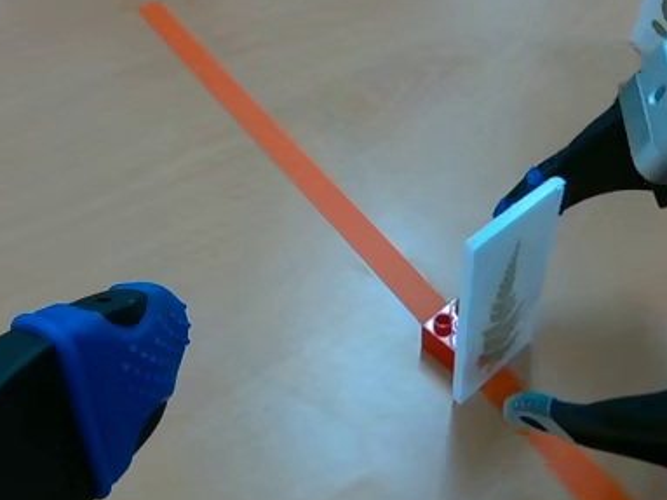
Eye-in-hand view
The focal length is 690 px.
What distance separates the card seen at x=511, y=288 from the camera? Answer: About 27.6 centimeters
Say the depth of the spot at pixel x=155, y=358. Answer: About 10.4 centimeters
Say whether the spot at pixel x=317, y=89 is located less than 100 centimeters from the camera that shot this. Answer yes or no. Answer: Yes
From where the camera sits, does the spot at pixel x=437, y=338 lie nearer than the spot at pixel x=448, y=67? Answer yes or no. Answer: Yes
If I'm looking through this camera, how far away is the spot at pixel x=498, y=18? Answer: About 49.1 centimeters
Which one is farther, camera-wise: the spot at pixel x=394, y=410 or the spot at pixel x=289, y=216? Answer: The spot at pixel x=289, y=216
Work out how far the card seen at x=511, y=288 is from the spot at pixel x=155, y=358. Answer: About 19.8 centimeters
